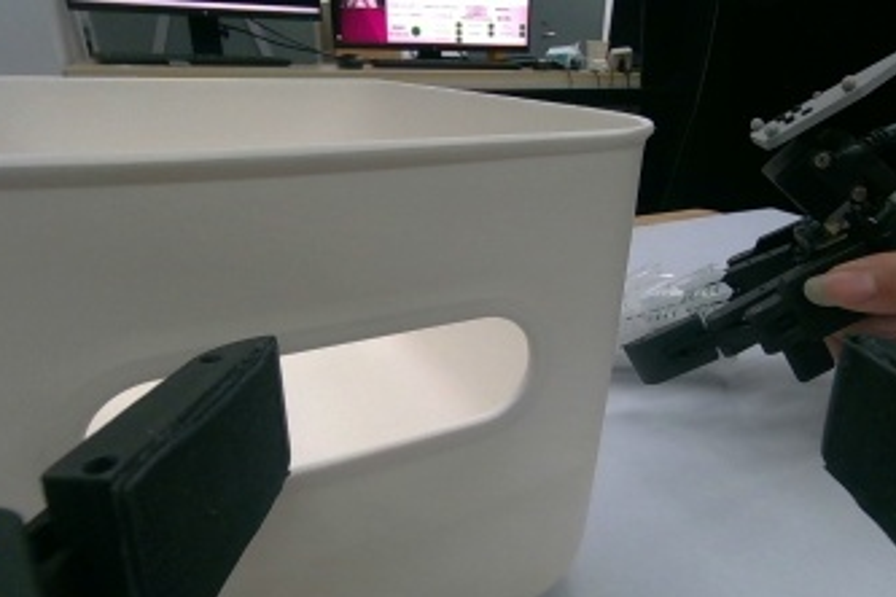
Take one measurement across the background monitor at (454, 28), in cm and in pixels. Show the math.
Real size ~ 58.8 cm
Endpoints: (334, 28), (528, 28)
Size in pixels = 528 - 334 = 194 px
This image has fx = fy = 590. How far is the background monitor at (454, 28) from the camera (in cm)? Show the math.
Depth = focal length * real size / size in pixels = 590 * 58.8 / 194 = 178.8 cm
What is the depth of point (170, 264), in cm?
9.3
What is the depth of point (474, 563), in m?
0.16
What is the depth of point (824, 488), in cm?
24.4
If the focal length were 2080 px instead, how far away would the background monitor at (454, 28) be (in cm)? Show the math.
Depth = focal length * real size / size in pixels = 2080 * 58.8 / 194 = 630.4 cm
